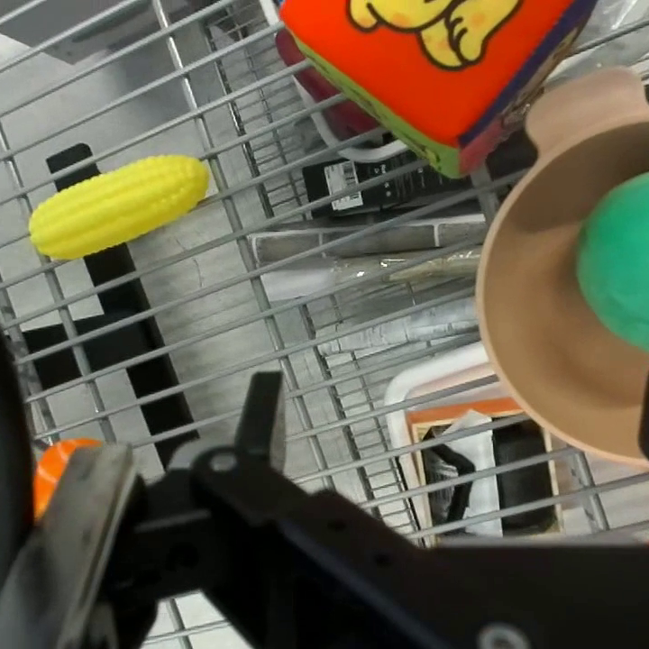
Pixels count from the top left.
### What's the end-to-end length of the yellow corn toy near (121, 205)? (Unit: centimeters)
The maximum extent of the yellow corn toy near (121, 205) is roughly 9.0cm.

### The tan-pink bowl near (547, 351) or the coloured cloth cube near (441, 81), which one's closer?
The nearer to the camera, of the coloured cloth cube near (441, 81) and the tan-pink bowl near (547, 351), is the coloured cloth cube.

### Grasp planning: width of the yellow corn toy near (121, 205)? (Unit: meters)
For the yellow corn toy near (121, 205), the width is 0.031m.

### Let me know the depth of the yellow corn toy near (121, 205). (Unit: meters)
The camera sees the yellow corn toy near (121, 205) at a depth of 0.291m.

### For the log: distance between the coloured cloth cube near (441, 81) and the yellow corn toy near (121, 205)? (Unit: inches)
As the crow flies, the coloured cloth cube near (441, 81) to the yellow corn toy near (121, 205) is 6.1in.

